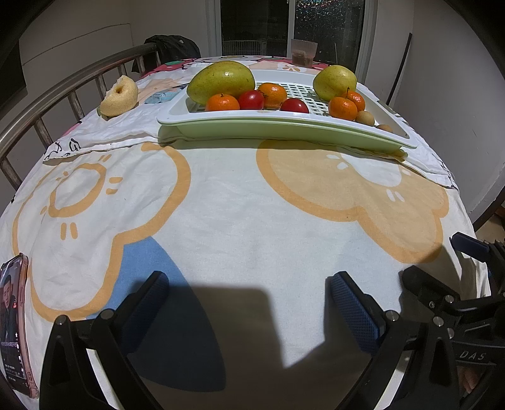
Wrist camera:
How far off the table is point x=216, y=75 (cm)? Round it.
6

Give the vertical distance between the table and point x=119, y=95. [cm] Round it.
4

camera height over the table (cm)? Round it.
11

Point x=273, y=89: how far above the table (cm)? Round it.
4

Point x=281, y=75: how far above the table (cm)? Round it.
3

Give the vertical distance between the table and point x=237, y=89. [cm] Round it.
4

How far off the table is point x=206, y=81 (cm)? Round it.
6

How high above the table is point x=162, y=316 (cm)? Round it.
0

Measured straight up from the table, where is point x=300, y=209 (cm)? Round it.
0

